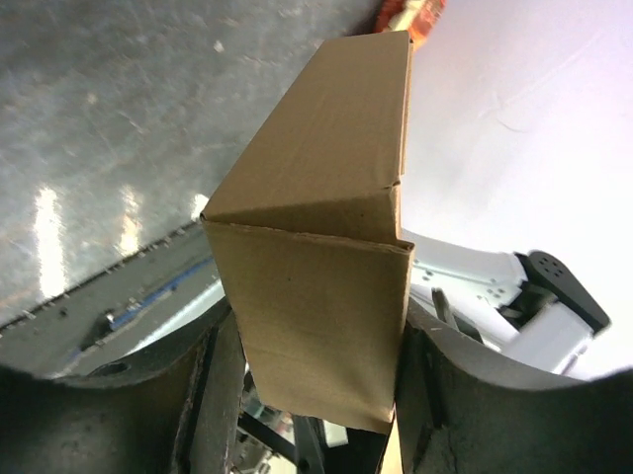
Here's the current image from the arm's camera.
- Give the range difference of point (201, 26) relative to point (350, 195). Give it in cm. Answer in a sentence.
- In this image, point (201, 26) is behind point (350, 195) by roughly 15 centimeters.
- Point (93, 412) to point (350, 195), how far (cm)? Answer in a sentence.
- Going straight from point (93, 412) to point (350, 195) covers 6 centimeters.
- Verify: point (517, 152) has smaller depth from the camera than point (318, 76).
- No.
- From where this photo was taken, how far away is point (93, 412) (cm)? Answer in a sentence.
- Along the camera's viewing axis, point (93, 412) is 5 centimeters out.
